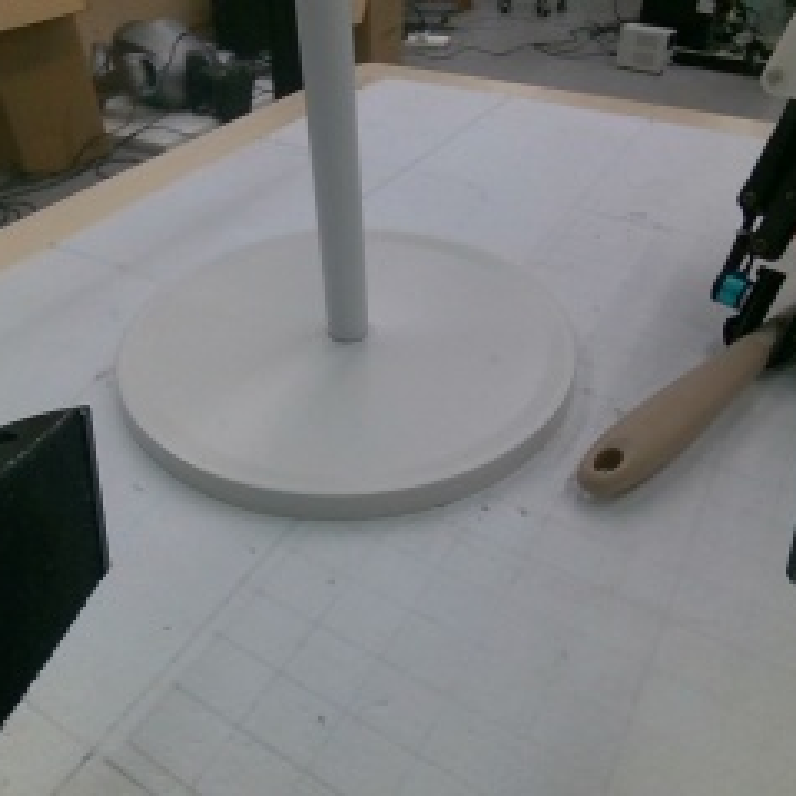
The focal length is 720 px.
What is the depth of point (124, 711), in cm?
21.2
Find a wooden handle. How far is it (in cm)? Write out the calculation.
Location: (655, 432)
Opposite edges: (666, 384), (702, 432)
Span in pixels = √((702 − 666)² + (432 − 384)²) = 60 px
True span ≈ 2.3 cm
Distance = focal length × true span / span in pixels = 720 × 2.3 / 60 = 27.6 cm
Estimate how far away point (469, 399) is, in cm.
30.2
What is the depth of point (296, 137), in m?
0.58
